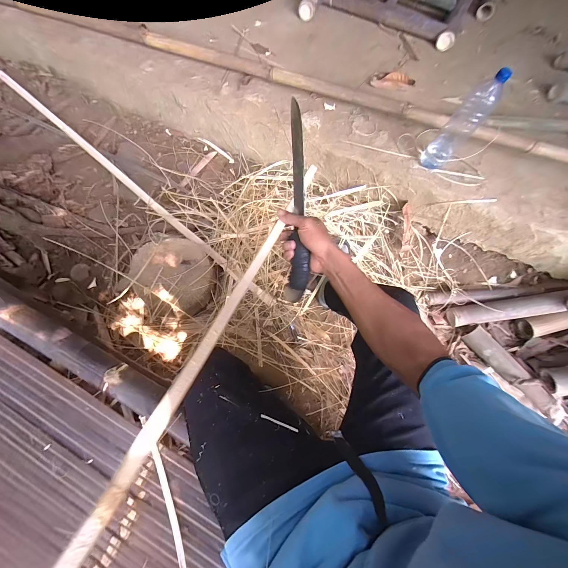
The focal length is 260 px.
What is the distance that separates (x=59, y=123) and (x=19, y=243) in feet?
1.717

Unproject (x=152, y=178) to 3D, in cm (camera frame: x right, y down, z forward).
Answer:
(-55.0, -44.1, 110.4)

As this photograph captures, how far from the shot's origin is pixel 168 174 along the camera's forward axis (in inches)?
43.31

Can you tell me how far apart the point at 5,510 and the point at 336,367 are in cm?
83.2

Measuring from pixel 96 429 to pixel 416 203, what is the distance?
116.3cm

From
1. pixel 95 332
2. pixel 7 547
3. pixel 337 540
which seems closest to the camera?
pixel 337 540

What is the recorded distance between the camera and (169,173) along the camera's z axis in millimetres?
1101

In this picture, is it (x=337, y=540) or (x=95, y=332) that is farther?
(x=95, y=332)

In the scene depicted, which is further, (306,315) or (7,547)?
(306,315)

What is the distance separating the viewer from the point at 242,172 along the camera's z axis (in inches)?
44.17

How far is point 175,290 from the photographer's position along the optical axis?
835mm

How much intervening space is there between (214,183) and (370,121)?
65.4 centimetres

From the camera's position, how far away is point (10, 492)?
1.560ft

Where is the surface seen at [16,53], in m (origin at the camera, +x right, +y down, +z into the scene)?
(-1.195, -1.030, 1.181)

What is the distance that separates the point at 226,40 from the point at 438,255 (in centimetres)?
127.1

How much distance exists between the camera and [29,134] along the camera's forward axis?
42.26 inches

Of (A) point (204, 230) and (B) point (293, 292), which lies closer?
(B) point (293, 292)

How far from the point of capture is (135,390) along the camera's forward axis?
1.859 ft

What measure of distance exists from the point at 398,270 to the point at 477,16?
126.7cm

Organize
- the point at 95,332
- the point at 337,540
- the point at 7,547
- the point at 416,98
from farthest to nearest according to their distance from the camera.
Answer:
1. the point at 416,98
2. the point at 95,332
3. the point at 7,547
4. the point at 337,540

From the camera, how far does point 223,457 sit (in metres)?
0.437

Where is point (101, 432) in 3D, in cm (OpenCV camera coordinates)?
(-36.1, 29.3, 52.1)

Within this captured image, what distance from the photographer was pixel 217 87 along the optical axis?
1.029 m
